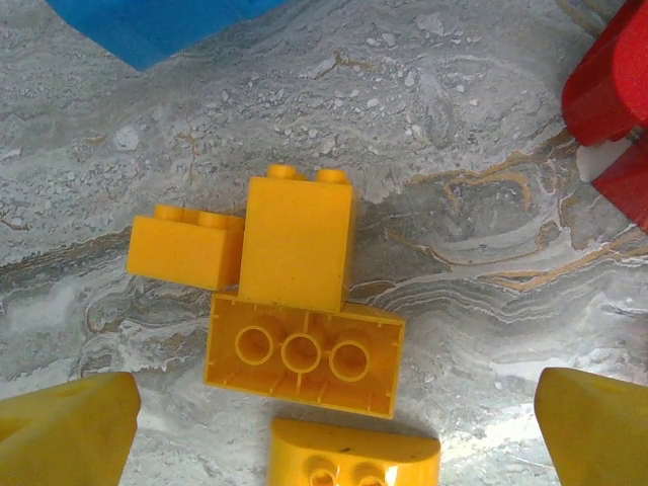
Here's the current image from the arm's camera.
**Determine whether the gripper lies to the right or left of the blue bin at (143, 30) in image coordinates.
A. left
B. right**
B.

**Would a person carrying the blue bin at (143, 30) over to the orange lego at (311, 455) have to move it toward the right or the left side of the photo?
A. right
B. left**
A.

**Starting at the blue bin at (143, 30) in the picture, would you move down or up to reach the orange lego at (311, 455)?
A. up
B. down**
B.

